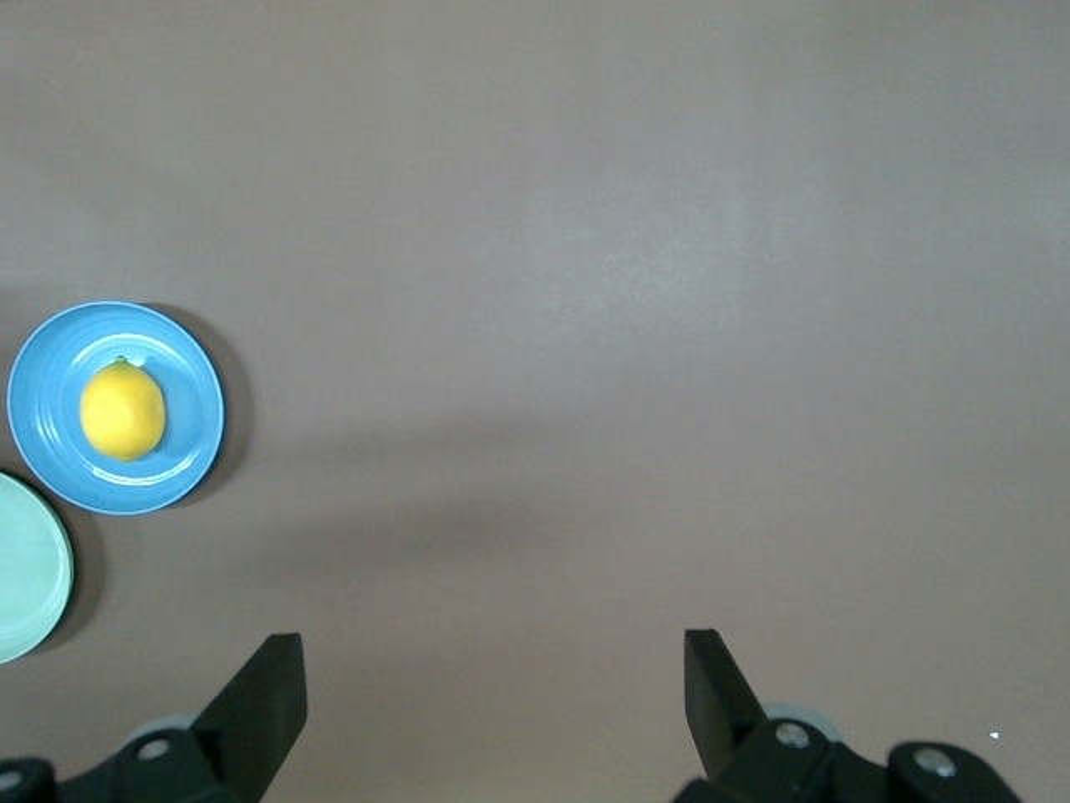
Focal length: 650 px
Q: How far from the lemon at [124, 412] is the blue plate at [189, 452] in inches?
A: 2.8 inches
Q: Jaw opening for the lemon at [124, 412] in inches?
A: 3.0 inches
